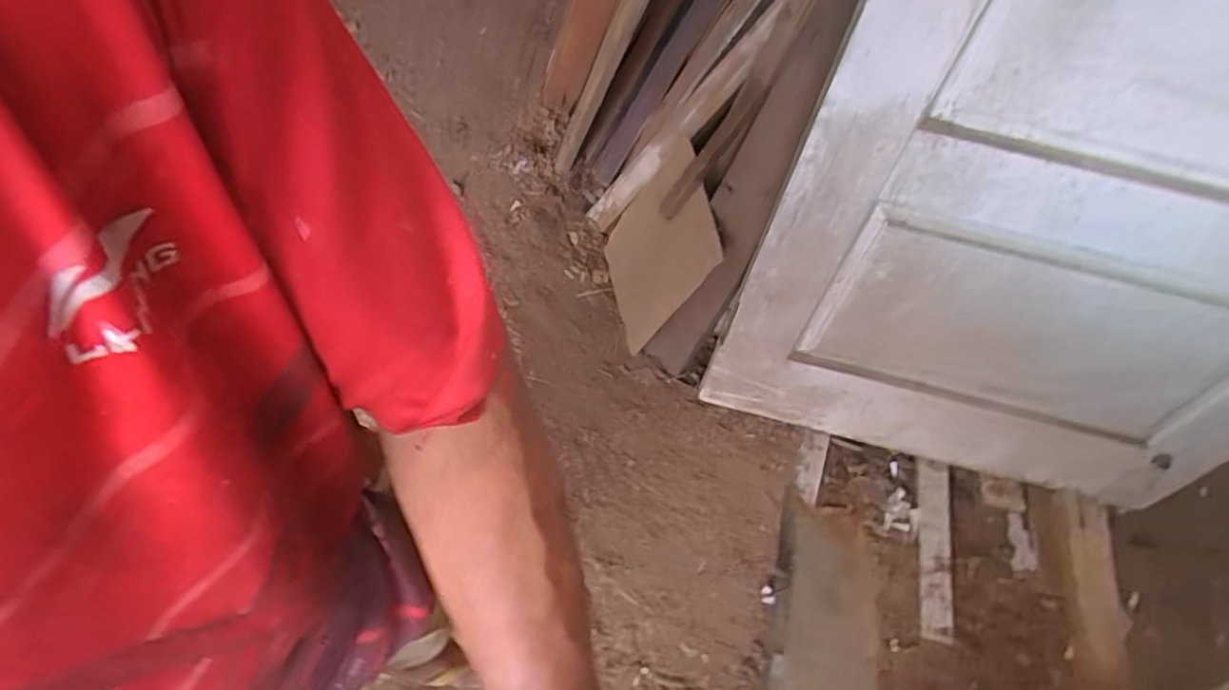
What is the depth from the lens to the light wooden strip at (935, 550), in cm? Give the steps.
Opposite edges: (931, 460), (937, 642)
Real size parallel to the image plane ≈ 37.5 cm
Size in the image = √((937 - 931)² + (642 - 460)²) = 182 px
Focal length ≈ 620 px
Depth = focal length × real size / size in the image = 620 × 37.5 / 182 = 127.7 cm
